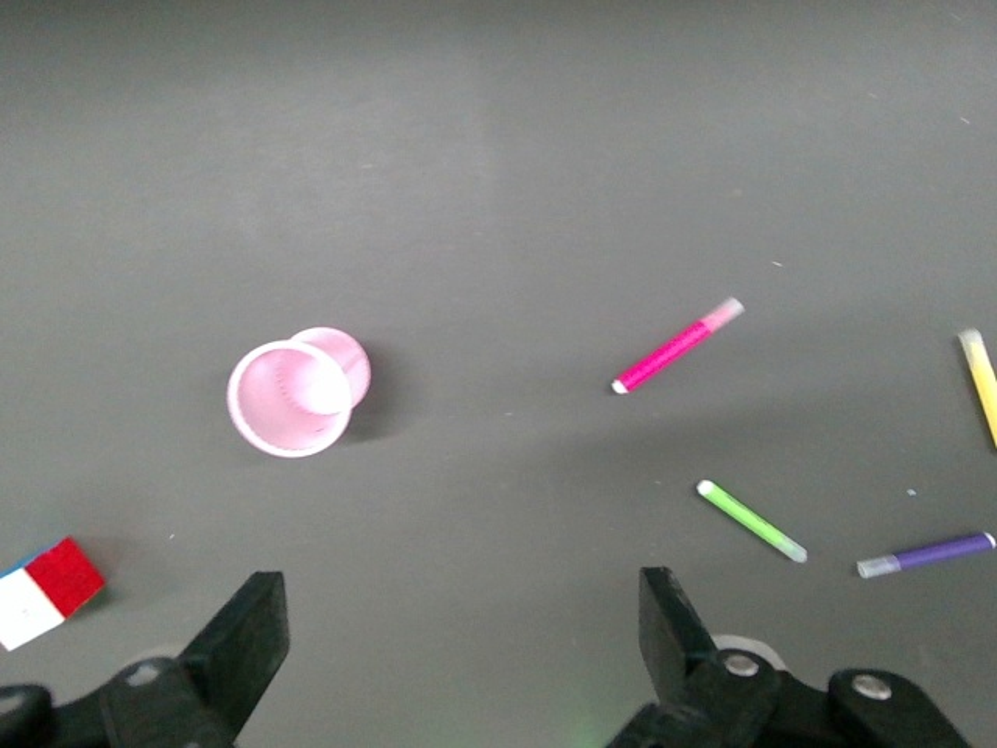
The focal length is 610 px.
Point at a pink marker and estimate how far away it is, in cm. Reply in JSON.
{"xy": [732, 307], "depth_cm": 54.2}
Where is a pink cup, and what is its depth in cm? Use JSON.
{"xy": [296, 390], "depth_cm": 54.3}
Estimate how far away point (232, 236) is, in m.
0.52
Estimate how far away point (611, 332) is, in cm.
54.6
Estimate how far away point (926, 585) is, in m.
0.61
